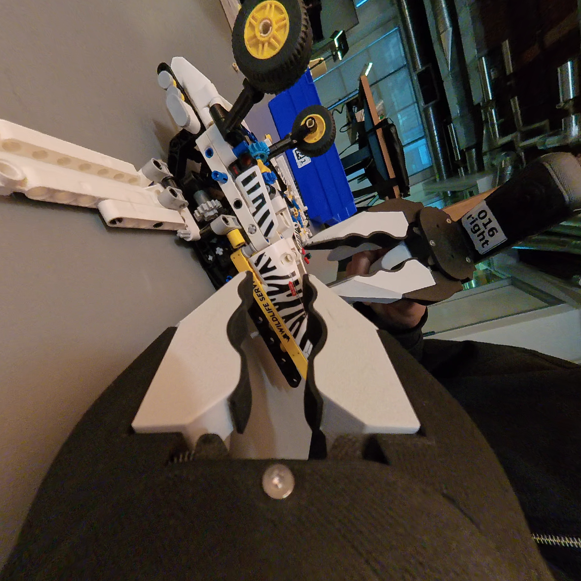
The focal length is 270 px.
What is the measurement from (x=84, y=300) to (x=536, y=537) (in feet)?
1.13

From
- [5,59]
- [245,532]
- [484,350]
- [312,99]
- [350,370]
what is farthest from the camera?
[312,99]

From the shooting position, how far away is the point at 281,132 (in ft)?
1.94

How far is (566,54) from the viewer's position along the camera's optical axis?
2859 millimetres

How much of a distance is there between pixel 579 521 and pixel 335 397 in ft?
0.95

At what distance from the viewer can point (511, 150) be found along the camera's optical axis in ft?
12.25

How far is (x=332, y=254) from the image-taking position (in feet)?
0.82

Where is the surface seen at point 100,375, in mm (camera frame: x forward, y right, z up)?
(92, -68, -31)

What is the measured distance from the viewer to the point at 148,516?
1.70 inches

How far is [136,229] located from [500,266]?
16.713ft

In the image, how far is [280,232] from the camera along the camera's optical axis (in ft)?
0.55

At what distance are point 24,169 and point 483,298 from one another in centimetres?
441.4

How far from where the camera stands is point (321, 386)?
7.2cm

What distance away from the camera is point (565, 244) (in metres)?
2.91

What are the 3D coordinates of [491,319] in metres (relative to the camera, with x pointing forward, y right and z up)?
(3.017, 2.223, -0.339)

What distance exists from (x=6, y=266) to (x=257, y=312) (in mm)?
106

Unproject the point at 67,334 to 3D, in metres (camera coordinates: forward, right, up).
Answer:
(0.086, -0.075, -0.015)

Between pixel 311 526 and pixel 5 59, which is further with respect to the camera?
pixel 5 59

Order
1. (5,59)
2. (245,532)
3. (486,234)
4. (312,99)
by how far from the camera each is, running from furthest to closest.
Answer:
(312,99)
(486,234)
(5,59)
(245,532)

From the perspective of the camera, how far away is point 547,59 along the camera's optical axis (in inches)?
121.22

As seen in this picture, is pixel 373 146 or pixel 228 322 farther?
pixel 373 146

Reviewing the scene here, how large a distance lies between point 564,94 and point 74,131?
138.38 inches

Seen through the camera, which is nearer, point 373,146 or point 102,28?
point 102,28
